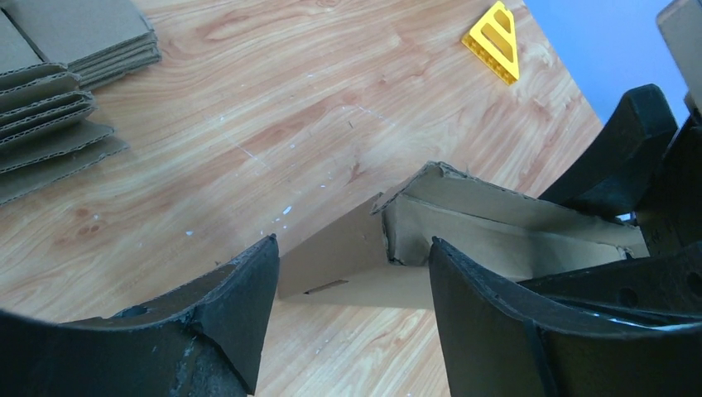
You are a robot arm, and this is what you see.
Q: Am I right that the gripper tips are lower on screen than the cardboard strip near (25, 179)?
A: yes
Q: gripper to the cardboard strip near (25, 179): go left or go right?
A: left
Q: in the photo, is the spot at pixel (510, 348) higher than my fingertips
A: no
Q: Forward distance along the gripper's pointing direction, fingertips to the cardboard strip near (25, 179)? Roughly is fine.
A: around 3 centimeters
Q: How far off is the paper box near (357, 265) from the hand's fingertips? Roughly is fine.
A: around 2 centimeters
